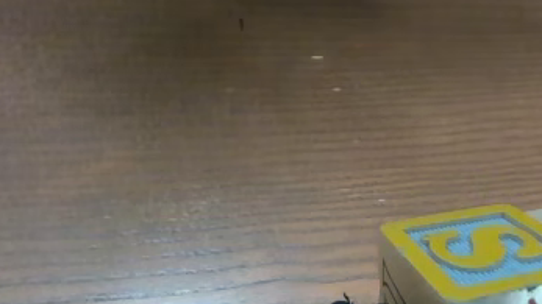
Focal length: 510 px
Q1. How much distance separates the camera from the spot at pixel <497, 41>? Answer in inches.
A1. roughly 10.2 in

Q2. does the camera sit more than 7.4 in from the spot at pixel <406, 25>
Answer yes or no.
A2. yes

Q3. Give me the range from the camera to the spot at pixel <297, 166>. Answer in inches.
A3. roughly 9.4 in

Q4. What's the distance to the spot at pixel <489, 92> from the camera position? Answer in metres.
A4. roughly 0.256 m

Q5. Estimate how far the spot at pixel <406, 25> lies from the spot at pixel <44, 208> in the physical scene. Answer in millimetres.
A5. roughly 183 mm

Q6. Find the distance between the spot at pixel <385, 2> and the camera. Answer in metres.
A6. roughly 0.249 m

